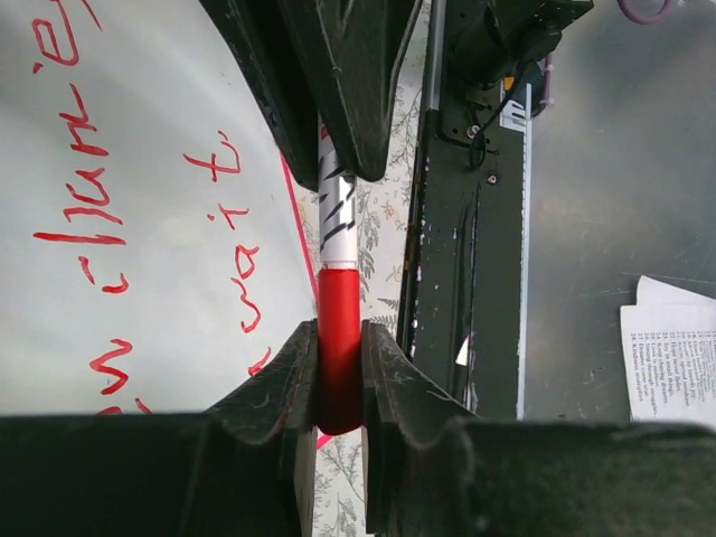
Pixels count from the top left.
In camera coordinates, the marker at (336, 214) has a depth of 12.3 centimeters.
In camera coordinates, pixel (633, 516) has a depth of 3.0 centimeters.
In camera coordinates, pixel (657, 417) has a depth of 53.8 centimeters.
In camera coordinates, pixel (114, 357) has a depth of 20.7 centimeters.
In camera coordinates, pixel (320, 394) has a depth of 11.6 centimeters.
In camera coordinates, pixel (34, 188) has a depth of 19.3 centimeters.
